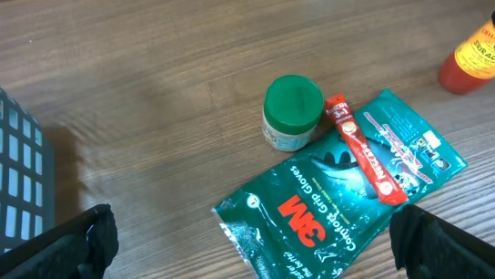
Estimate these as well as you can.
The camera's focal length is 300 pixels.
Moving right, would the green pouch be retreating from the gripper? (yes/no)
Yes.
Which side of the bottle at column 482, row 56 is the green lid on in the image, left or right?
Left.
To get to the green lid, what vertical direction in the photo does the bottle need to move in?
Down.
in the photo, does the bottle have to go down or up to get to the green pouch?
Down.
Would the fingertips move past the green lid with the gripper advancing 16cm? (yes/no)
No.
